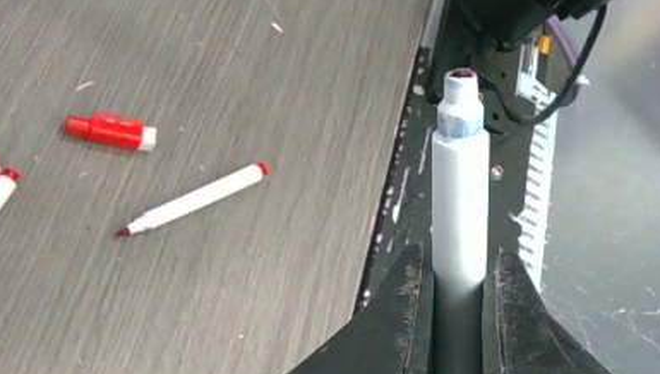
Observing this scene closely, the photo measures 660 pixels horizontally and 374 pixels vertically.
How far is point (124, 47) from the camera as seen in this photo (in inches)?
16.58

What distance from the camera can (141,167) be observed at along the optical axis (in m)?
0.402

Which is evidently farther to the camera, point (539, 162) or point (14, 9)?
point (539, 162)

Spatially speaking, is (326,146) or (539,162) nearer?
(326,146)

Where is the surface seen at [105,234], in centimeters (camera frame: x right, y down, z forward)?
(-10.6, 2.3, 38.2)

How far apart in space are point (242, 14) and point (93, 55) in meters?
0.095

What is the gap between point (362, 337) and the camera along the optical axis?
9.7cm

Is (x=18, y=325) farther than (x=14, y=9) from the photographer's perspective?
No

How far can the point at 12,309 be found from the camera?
0.352 meters

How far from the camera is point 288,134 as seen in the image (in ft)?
1.474

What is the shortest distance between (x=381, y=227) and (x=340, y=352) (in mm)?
365

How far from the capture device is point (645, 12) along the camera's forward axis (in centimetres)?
68.5

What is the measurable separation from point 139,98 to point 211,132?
4.1cm

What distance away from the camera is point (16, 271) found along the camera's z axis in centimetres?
35.8

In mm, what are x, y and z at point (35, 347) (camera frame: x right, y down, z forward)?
(-126, 70, 350)

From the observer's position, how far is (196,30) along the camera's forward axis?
1.464ft

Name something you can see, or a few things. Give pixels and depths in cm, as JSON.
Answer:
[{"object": "white pen", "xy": [458, 193], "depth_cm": 11.2}]

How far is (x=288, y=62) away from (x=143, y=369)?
200mm
